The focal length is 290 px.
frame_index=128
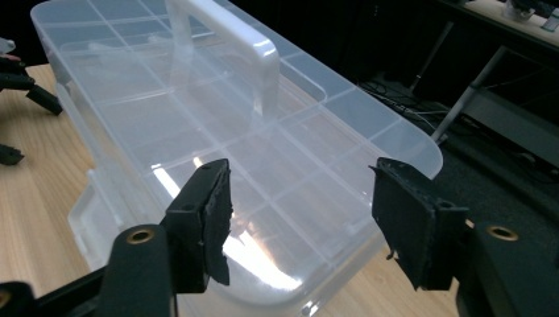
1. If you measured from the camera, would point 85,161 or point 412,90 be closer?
Point 85,161.
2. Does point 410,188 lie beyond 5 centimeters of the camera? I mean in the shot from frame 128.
Yep.
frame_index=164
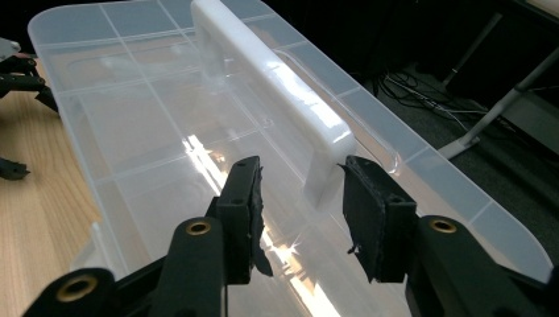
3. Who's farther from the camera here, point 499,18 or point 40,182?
Point 499,18.
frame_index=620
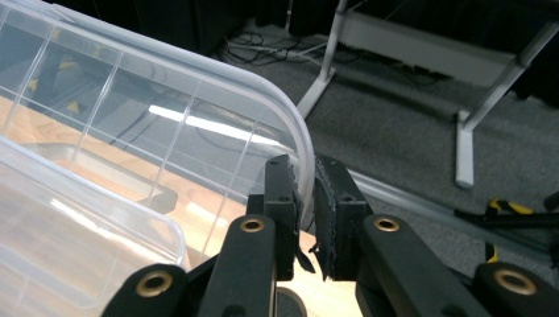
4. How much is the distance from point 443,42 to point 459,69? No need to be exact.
About 14 centimeters.
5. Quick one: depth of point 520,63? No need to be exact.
About 110 centimeters.
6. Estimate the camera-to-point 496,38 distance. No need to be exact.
About 128 centimeters.
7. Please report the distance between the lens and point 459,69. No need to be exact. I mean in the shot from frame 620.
About 126 centimeters.
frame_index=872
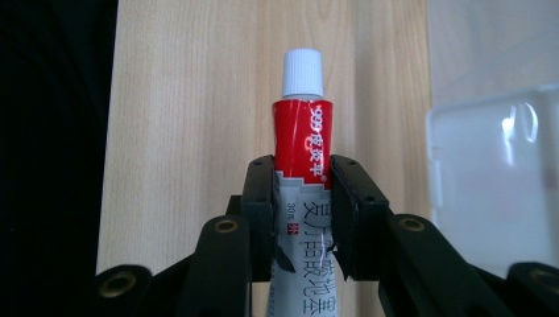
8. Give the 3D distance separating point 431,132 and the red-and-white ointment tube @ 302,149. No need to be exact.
About 7 centimeters.
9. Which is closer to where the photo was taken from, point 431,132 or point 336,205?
Point 336,205.
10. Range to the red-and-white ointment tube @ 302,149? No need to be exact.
About 9 centimeters.
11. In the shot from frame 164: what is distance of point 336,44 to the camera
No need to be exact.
About 153 centimeters.
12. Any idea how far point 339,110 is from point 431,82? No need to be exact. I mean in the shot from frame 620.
About 68 centimeters.
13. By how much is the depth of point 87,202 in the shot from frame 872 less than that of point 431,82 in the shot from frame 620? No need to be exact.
151 centimeters.
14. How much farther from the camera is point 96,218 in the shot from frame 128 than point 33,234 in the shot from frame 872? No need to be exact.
7 centimeters.
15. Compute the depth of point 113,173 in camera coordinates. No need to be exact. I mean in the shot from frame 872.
About 16 centimeters.
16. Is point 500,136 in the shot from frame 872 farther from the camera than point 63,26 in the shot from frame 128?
Nope.
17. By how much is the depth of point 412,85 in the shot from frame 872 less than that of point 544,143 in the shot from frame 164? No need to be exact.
108 centimeters.
